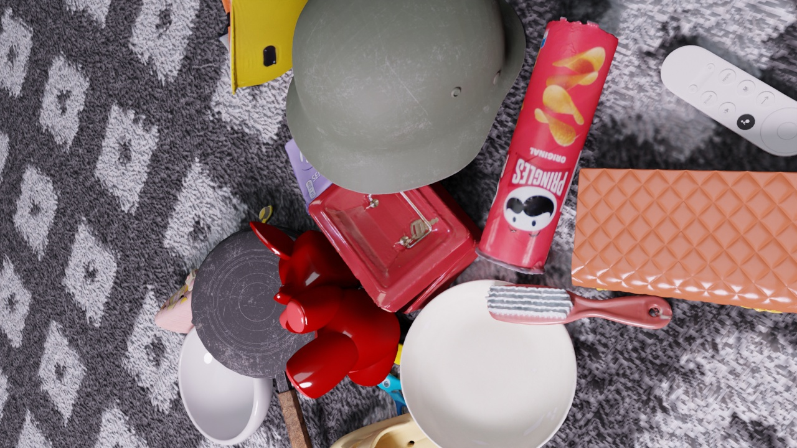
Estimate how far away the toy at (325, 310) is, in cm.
64.8
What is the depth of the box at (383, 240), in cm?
64.3
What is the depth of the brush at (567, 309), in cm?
54.6
